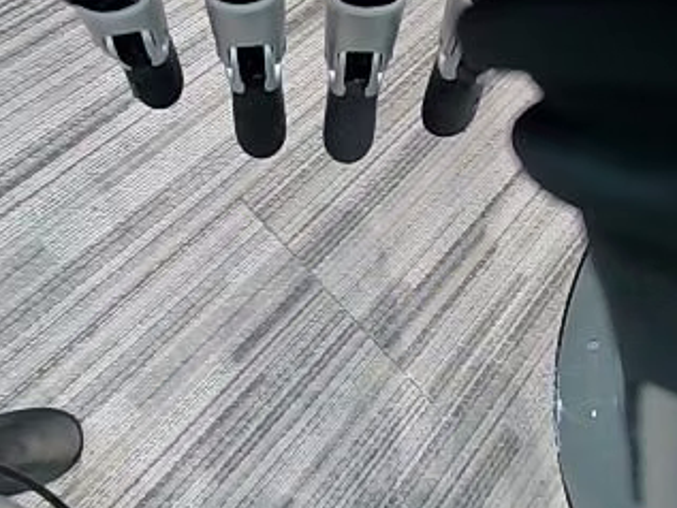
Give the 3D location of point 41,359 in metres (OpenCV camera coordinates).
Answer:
(-0.247, 0.088, 0.541)

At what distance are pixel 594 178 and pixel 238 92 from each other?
11.9cm

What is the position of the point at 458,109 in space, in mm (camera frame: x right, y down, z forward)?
(28, -35, 162)

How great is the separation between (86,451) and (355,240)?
0.327 m

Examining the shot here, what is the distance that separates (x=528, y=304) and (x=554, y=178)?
73.9 centimetres

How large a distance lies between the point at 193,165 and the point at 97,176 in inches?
3.56

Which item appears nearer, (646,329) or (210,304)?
(646,329)

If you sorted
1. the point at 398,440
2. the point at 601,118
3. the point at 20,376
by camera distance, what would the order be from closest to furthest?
the point at 601,118
the point at 20,376
the point at 398,440

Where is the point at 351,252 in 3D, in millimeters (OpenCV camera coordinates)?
(12, -1, 689)

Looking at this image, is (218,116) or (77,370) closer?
(77,370)

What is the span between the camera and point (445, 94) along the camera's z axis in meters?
0.158

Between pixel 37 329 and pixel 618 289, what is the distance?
552 mm

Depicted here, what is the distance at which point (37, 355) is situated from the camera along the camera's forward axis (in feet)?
1.777

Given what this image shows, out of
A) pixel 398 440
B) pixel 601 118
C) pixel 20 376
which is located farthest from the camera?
pixel 398 440

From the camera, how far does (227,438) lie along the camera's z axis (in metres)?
0.584

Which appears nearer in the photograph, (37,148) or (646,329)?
(646,329)

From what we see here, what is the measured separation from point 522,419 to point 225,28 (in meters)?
0.674

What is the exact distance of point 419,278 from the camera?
71.9 centimetres

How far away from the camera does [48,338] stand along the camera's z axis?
548 millimetres

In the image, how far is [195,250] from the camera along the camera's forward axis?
617 mm

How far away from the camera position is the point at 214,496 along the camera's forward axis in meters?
0.567

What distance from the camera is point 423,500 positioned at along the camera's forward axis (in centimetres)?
65.4

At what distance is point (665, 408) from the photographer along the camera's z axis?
0.275ft
